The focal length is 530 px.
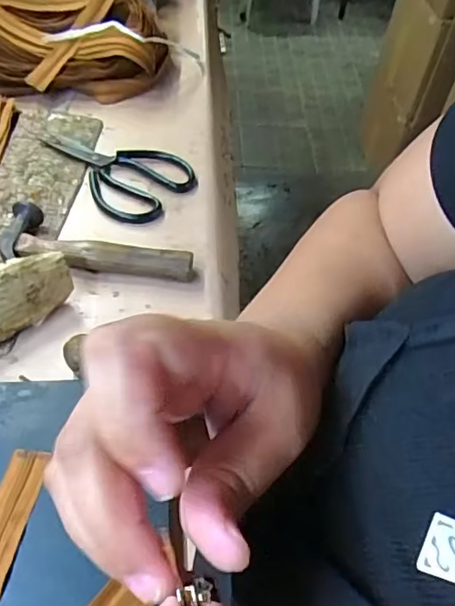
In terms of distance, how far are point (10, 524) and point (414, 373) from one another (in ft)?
0.984

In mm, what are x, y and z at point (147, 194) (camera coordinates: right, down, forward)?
(-95, -127, 637)

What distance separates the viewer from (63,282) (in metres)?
0.498

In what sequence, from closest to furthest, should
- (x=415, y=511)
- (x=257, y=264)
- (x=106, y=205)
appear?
(x=415, y=511), (x=106, y=205), (x=257, y=264)

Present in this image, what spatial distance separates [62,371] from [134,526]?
353mm

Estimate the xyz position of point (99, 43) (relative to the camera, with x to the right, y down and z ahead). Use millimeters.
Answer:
(-173, -347, 738)

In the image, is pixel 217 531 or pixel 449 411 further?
pixel 449 411

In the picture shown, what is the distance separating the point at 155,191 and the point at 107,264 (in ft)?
0.459

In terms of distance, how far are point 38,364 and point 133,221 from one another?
8.22 inches

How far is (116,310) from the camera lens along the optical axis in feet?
1.715

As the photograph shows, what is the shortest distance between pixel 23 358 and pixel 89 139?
1.123 feet

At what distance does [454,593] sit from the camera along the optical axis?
0.553 feet

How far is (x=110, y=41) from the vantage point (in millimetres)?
734

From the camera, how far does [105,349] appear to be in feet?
0.470

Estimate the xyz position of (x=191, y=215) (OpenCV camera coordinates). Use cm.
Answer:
(-4.2, -9.9, 62.1)

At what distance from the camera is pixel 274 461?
171 mm

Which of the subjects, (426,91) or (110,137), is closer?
(110,137)

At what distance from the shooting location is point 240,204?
6.154ft

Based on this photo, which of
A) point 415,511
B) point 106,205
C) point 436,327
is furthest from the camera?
point 106,205

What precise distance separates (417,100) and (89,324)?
1692 mm

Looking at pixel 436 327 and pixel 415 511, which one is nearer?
pixel 415 511

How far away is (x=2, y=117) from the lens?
0.684 m

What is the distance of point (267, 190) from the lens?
6.375 feet
